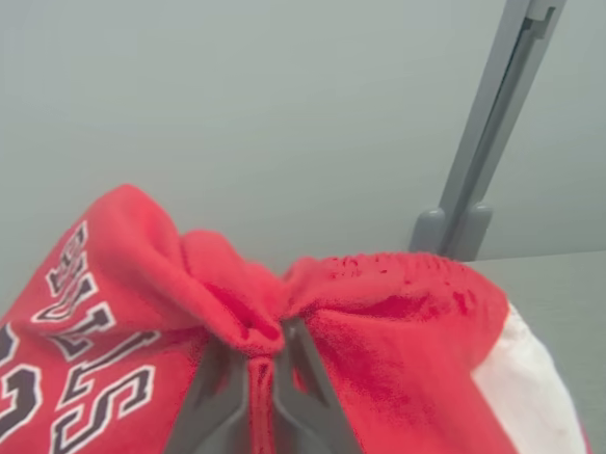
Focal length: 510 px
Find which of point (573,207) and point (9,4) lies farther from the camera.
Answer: point (573,207)
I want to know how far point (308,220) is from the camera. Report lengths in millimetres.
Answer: 715 mm
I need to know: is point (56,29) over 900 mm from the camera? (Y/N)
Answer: N
